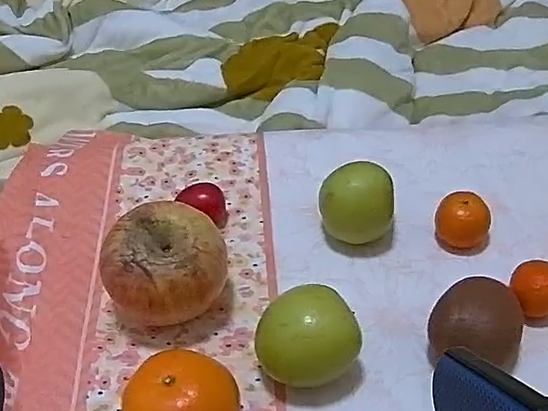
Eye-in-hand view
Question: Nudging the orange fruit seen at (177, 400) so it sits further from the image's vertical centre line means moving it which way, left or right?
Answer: Left.

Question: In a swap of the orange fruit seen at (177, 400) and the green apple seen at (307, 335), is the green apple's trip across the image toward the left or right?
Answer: Left.

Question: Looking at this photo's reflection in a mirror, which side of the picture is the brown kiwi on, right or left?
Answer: Left.

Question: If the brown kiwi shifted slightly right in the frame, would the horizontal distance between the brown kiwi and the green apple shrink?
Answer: No.

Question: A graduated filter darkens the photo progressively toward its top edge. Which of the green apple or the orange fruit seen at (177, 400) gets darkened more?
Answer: The green apple.

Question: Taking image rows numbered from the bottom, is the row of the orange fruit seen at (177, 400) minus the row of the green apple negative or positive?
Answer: Negative.

